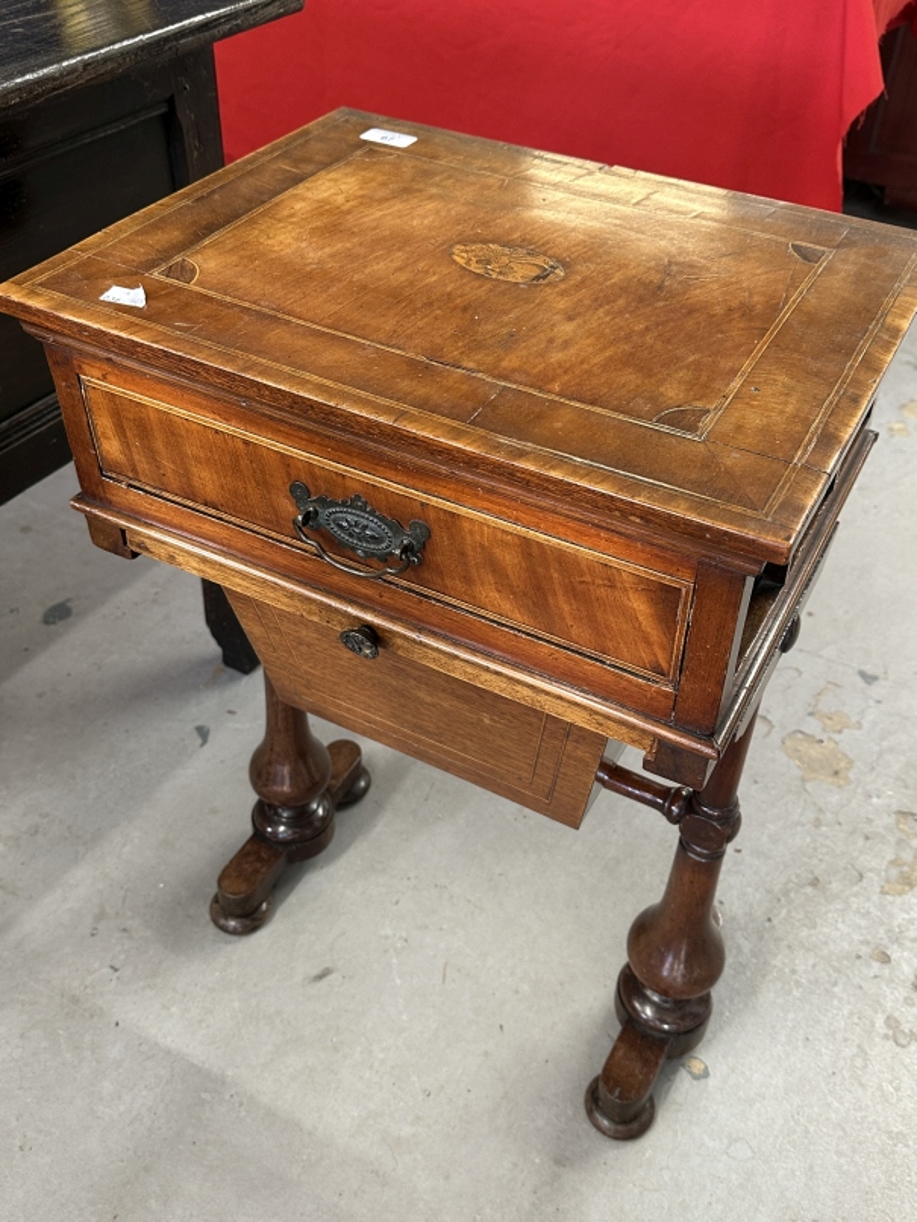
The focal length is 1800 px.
* **longest side of the upper drawer near (x=450, y=554):** 0.40 m.
* **the oval brass drawer handle end-to-end length:** 0.09 m.
* **the lower drawer near (x=426, y=711) distance from lens:** 1.38 m.
* **the black painted furniture leg near (x=228, y=629) → the upper drawer near (x=450, y=554) length:** 0.74 m.
* **more distant of the oval brass drawer handle / the black painted furniture leg near (x=228, y=629):** The black painted furniture leg.
